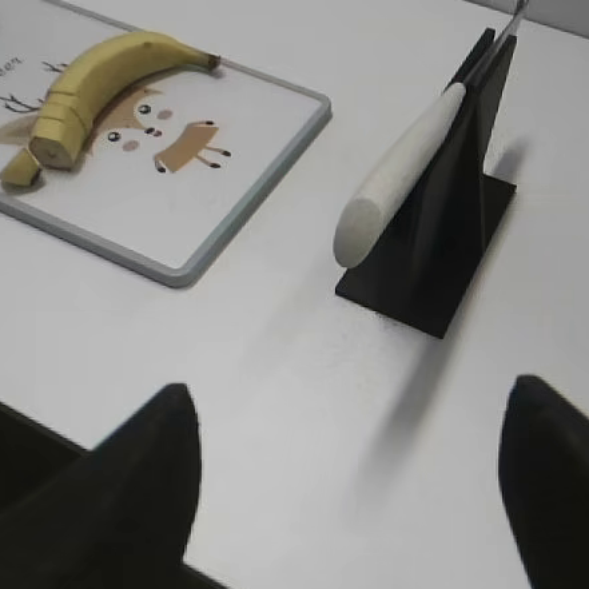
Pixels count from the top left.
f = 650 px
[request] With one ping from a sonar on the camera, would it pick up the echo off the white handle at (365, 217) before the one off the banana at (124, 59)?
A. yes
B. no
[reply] A.
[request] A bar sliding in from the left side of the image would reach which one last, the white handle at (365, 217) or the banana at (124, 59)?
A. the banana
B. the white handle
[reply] B.
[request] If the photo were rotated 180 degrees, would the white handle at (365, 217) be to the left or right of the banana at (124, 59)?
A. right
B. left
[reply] B.
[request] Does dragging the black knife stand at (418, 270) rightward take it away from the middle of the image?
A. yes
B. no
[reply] A.
